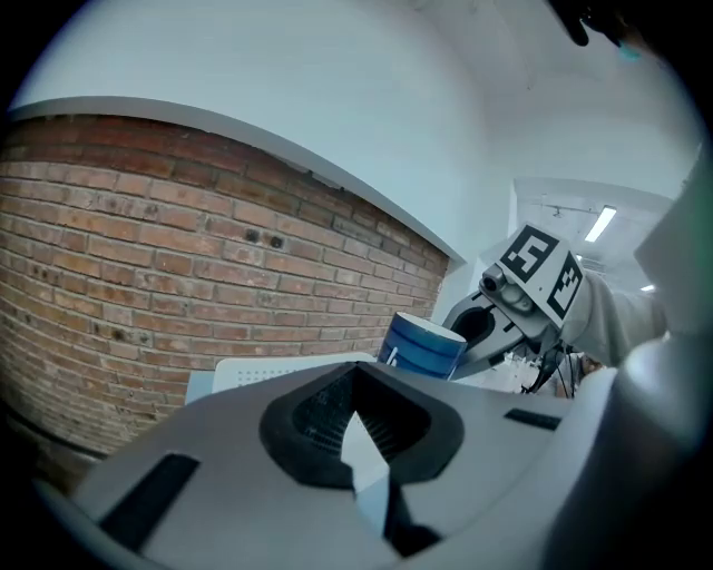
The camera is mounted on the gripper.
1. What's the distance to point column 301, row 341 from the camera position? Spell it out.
fifty-eight centimetres
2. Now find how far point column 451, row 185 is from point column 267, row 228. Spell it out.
eighty-two centimetres
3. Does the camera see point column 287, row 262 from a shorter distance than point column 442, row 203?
yes
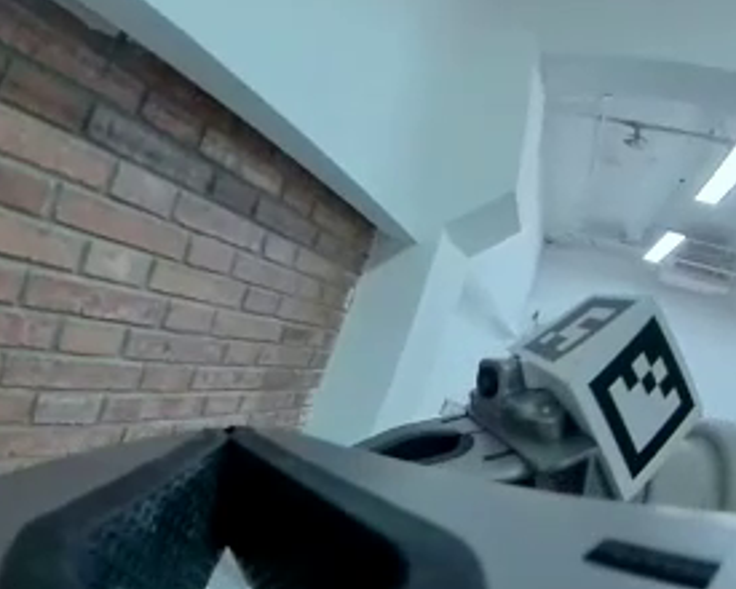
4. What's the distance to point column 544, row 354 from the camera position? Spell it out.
twenty-one centimetres
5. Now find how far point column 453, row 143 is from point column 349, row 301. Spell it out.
fifty-four centimetres
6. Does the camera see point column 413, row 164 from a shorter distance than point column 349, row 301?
yes
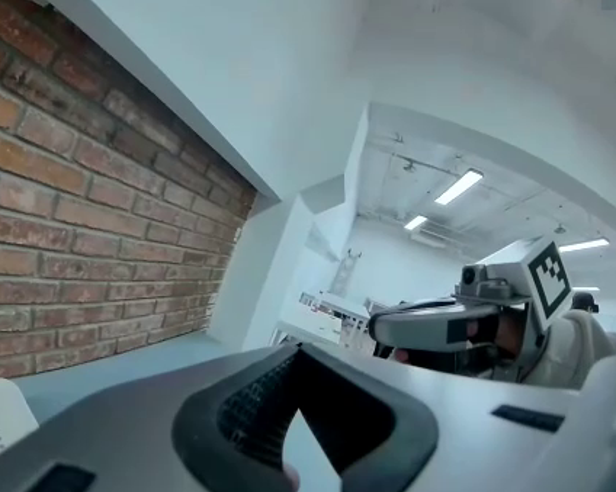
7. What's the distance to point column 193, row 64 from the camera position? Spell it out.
thirty centimetres
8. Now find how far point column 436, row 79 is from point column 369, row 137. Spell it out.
one hundred ninety centimetres
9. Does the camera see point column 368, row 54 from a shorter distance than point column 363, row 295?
yes
